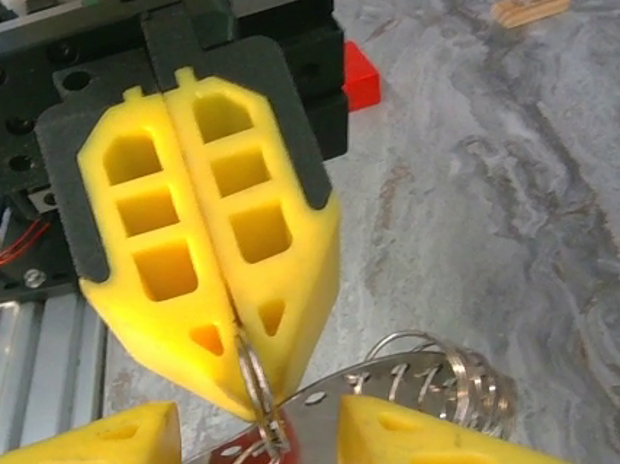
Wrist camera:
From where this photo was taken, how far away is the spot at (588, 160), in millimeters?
Roughly 406 millimeters.
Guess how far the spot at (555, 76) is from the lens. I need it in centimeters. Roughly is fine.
Roughly 47 centimeters.
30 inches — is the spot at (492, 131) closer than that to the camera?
Yep.
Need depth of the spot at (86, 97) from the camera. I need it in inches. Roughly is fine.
Roughly 4 inches.
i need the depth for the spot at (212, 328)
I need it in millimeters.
Roughly 100 millimeters.
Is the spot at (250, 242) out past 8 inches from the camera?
Nope.
